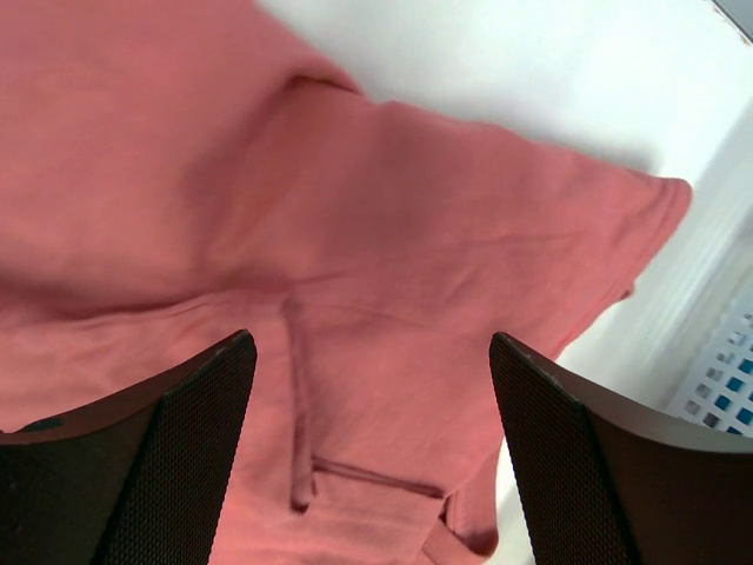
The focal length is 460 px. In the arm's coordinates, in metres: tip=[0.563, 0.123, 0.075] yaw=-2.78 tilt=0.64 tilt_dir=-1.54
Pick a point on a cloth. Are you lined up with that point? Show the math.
Cloth: pixel (205, 185)
Where the gripper would land if lowered vertically: (342, 290)
Gap right in the picture ≈ -0.052 m
Gap up in the picture ≈ 0.046 m
Picture right, in the arm's axes = (cos(yaw), sin(yaw)) = (cos(-2.78), sin(-2.78)) = (-0.935, -0.354)
Picture up, in the arm's axes = (-sin(yaw), cos(yaw)) = (0.354, -0.935)
Move = gap right × picture right + gap up × picture up = -0.052 × (-0.935, -0.354) + 0.046 × (0.354, -0.935) = (0.065, -0.025) m
Goal = tip + move = (0.563, 0.123) + (0.065, -0.025) = (0.628, 0.098) m
Distance to move = √(0.065² + (-0.025)²) = 0.070 m
Lined up (within 0.02 m)? 0.070 ≥ 0.02, so no
